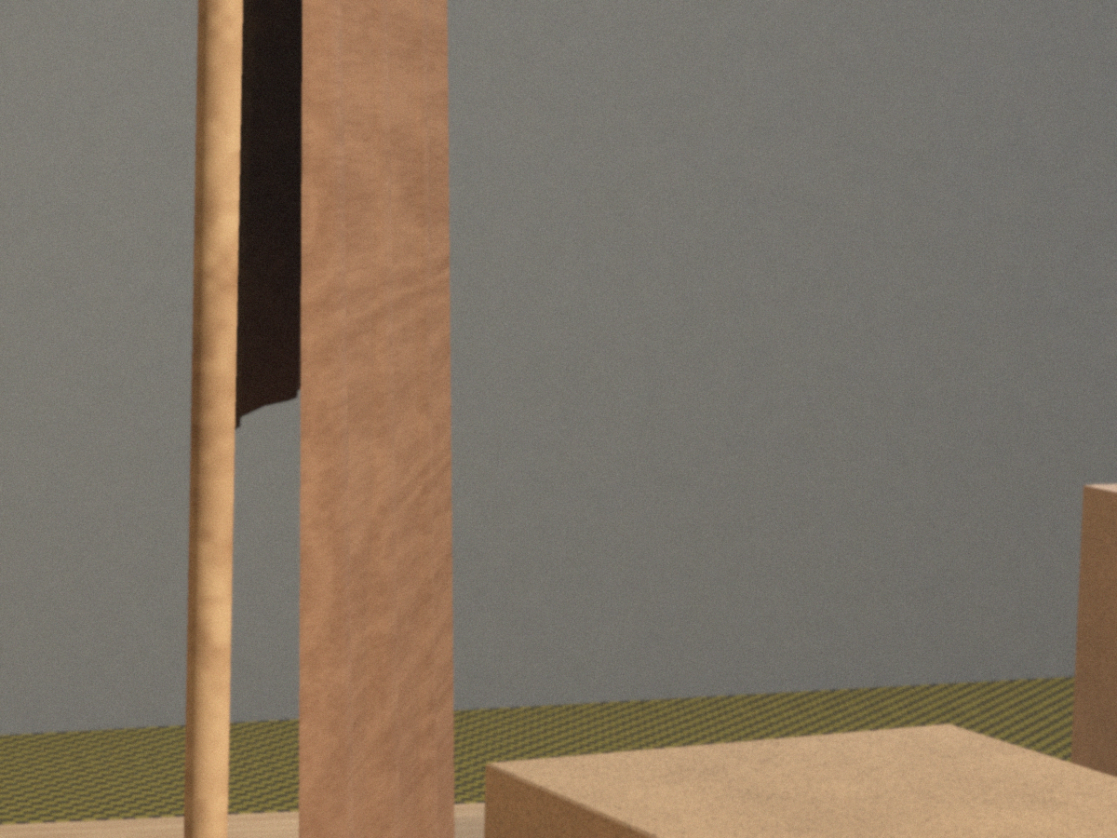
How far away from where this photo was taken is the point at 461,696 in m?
4.42

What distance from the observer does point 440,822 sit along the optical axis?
610mm

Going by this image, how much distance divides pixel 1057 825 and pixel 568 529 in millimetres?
3550

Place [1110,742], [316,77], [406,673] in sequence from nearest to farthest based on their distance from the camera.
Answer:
[316,77]
[406,673]
[1110,742]

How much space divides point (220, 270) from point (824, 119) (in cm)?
419.1

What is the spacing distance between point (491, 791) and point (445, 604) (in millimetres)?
367

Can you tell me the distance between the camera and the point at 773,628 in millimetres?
4613

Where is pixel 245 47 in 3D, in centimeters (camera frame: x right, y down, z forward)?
(-4.8, -5.7, 46.5)

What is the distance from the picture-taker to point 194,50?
13.645 ft

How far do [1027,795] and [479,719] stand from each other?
3427 millimetres

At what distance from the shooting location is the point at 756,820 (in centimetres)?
90.6

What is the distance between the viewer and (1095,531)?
3.507 feet

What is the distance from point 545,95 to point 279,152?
12.766ft

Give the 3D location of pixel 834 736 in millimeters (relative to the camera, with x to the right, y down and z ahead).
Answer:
(95, 109, 1037)

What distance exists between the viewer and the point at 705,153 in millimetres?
4486

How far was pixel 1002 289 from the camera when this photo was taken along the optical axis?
471.5cm

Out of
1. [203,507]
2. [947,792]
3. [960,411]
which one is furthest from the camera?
[960,411]

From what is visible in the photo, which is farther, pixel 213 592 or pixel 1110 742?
pixel 1110 742

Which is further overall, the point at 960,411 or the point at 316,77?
the point at 960,411

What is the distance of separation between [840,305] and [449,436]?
4010 millimetres

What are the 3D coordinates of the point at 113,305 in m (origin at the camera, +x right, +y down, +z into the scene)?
(-0.613, -0.156, 4.150)

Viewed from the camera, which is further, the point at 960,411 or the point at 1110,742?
the point at 960,411

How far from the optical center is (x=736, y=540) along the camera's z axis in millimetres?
4573
